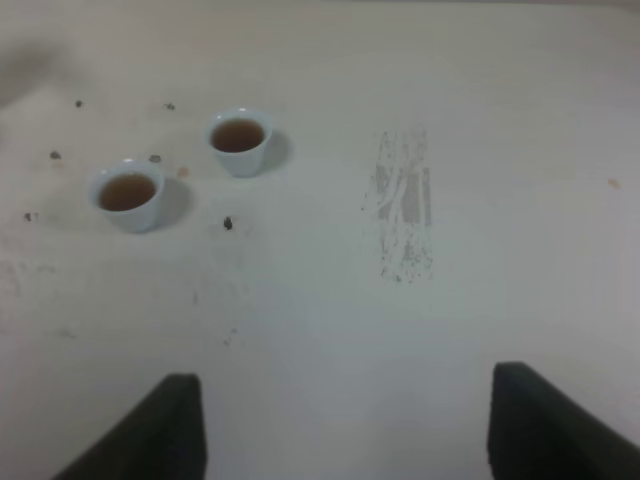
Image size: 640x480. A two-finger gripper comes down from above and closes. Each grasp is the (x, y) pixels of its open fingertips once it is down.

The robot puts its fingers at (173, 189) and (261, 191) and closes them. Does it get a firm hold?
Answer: No

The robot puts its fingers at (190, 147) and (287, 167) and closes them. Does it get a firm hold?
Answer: Yes

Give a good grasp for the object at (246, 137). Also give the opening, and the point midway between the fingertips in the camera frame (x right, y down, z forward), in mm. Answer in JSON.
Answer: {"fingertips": [[196, 145], [286, 157]], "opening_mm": 78, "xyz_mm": [-69, -75, 513]}

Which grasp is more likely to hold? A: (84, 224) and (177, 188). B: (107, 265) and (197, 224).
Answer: A

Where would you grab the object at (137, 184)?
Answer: [[82, 225], [182, 194]]

